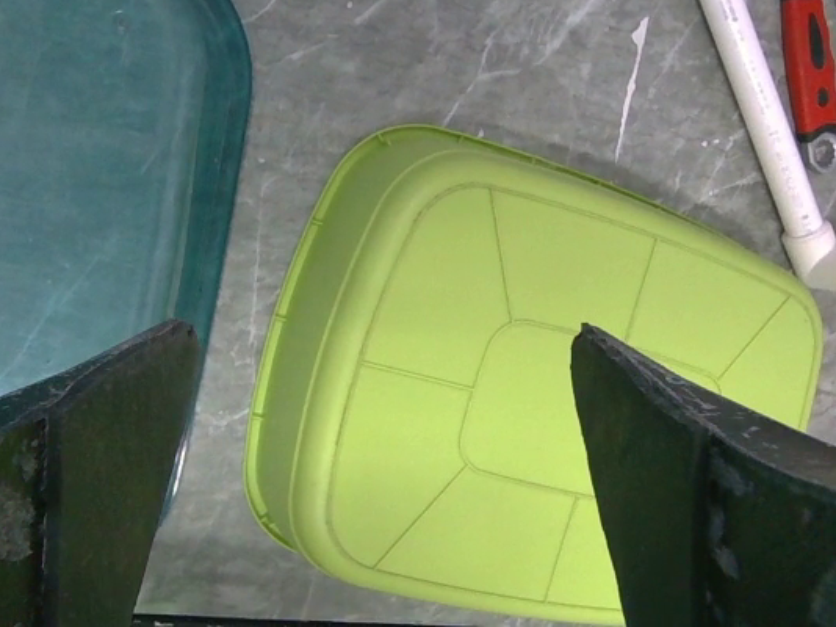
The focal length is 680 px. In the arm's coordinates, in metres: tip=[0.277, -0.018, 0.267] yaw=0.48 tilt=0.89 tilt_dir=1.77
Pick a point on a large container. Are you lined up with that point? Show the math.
Large container: pixel (472, 250)
Going straight down, the gripper lands at: (257, 266)
Gap right in the image ≈ 0.099 m
Gap up in the image ≈ 0.012 m
Image right, in the arm's axes = (cos(yaw), sin(yaw)) = (cos(0.48), sin(0.48)) = (0.887, 0.462)
Image up, in the arm's axes = (-sin(yaw), cos(yaw)) = (-0.462, 0.887)
Move = gap right × image right + gap up × image up = 0.099 × (0.887, 0.462) + 0.012 × (-0.462, 0.887) = (0.082, 0.056) m
Goal = tip + move = (0.277, -0.018) + (0.082, 0.056) = (0.359, 0.038) m
Distance to move = √(0.082² + 0.056²) = 0.099 m
Lined up (within 0.02 m)? 0.099 ≥ 0.02, so no
